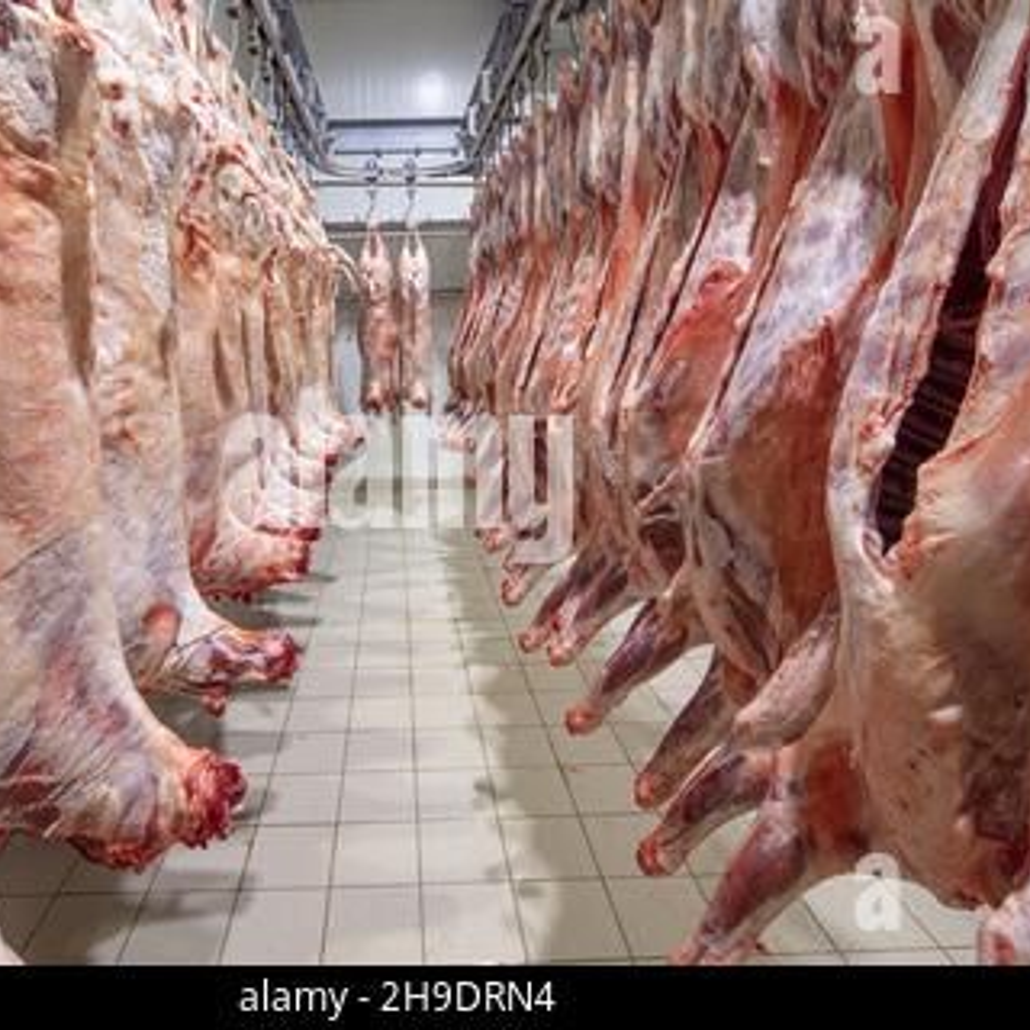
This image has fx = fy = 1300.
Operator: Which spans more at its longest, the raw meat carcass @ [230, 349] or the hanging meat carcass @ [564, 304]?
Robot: The hanging meat carcass
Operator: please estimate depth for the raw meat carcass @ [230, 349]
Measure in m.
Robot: 4.3 m
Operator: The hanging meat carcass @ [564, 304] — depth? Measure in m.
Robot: 5.0 m
